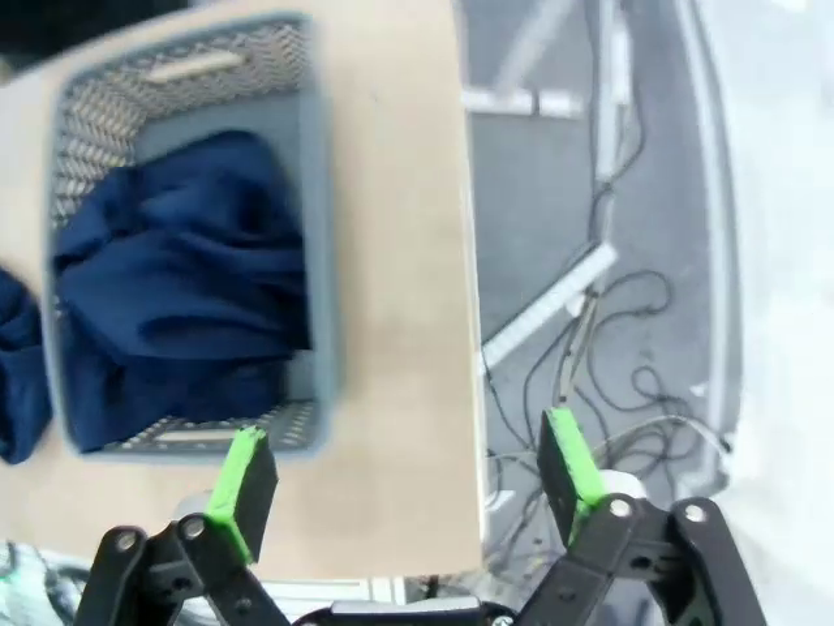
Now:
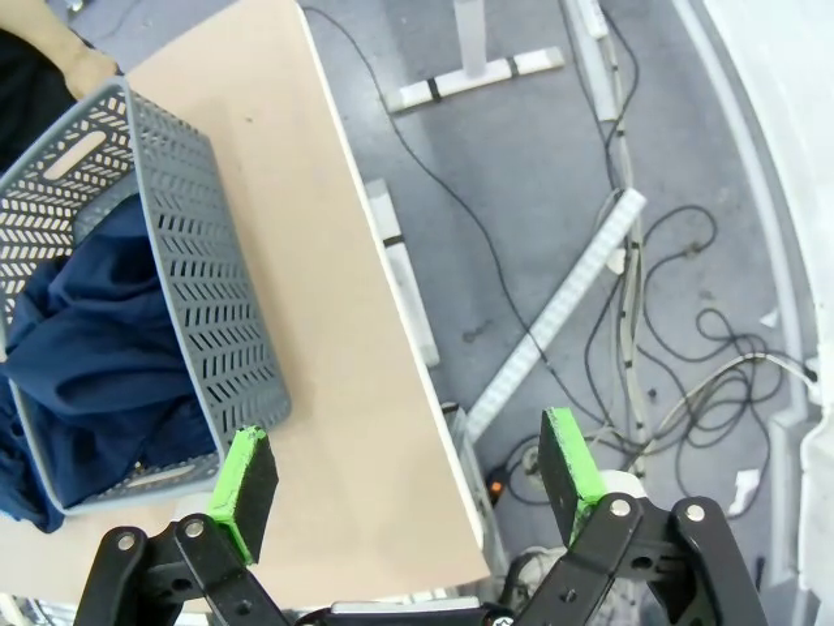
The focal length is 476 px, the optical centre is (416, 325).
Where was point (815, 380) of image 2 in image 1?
[728, 451]
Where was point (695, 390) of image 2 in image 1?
[617, 436]
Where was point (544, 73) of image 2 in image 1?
[560, 121]
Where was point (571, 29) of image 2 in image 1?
[597, 87]
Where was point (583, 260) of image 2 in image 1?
[545, 296]
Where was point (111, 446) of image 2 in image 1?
[145, 391]
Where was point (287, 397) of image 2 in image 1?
[342, 374]
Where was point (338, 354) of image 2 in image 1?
[405, 346]
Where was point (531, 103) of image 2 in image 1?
[538, 140]
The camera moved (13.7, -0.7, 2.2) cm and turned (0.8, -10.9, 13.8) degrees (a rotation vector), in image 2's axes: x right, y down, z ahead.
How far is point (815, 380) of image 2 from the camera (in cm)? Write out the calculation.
Match in image 1: (728, 451)
Lens distortion: too large to triangulate
Depth ≈ 98.3 cm
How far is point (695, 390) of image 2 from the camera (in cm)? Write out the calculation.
Match in image 1: (617, 436)
Lens distortion: too large to triangulate
Depth ≈ 116.5 cm
